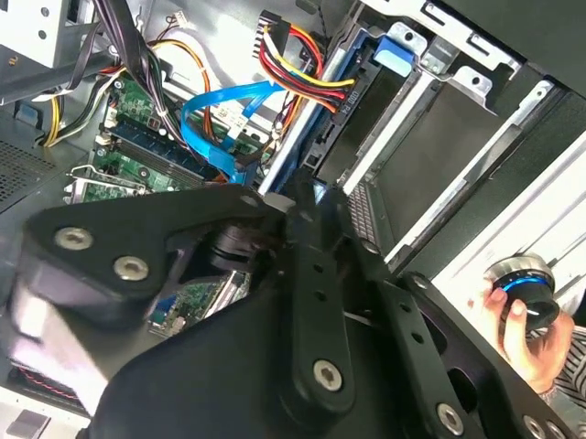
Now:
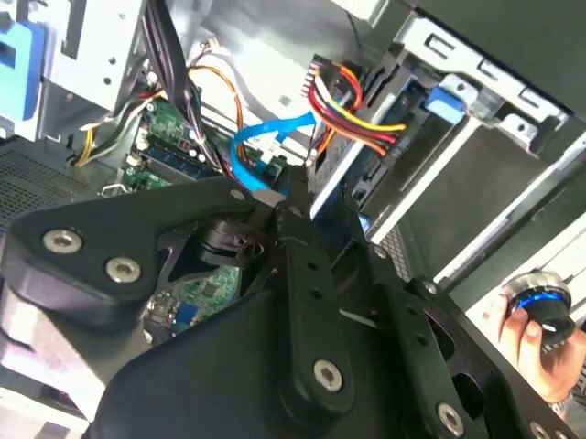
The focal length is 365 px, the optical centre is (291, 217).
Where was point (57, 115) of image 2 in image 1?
[2, 79]
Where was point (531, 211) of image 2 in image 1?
[488, 170]
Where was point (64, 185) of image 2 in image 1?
[31, 164]
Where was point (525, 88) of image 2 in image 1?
[473, 33]
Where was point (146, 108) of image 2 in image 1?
[113, 85]
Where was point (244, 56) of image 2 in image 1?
[213, 31]
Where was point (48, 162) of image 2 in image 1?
[16, 142]
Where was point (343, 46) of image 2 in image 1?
[313, 19]
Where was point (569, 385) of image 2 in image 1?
[556, 370]
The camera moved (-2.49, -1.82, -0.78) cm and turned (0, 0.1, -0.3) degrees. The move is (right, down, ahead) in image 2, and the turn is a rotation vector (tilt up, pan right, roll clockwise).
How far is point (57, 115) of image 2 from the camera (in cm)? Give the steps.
In image 1: (2, 79)
Lens distortion: small
Without the rotation = (2, 79) rotated by (0, -0.1, 0.3) degrees = (2, 77)
Shift in x = 2 - 57 = -55 px
Pixels from centre = 2 - 291 = -289 px
Depth = (focal length × move right - pixels from centre × move ahead) / shift = (365 × (-2.49) - (-289) × (-0.78)) / (-55) = (-908.85 - 225.42) / (-55) = -1134.27 / (-55) = 20.6 cm
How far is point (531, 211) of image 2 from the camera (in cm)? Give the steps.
In image 1: (488, 170)
Lens distortion: small
Without the rotation = (488, 170) rotated by (0, -0.1, 0.3) degrees = (487, 171)
Shift in x = 487 - 531 = -44 px
Pixels from centre = 487 - 291 = 196 px
Depth = (focal length × move right - pixels from centre × move ahead) / shift = (365 × (-2.49) - 196 × (-0.78)) / (-44) = (-908.85 - (-152.88)) / (-44) = -755.97 / (-44) = 17.2 cm
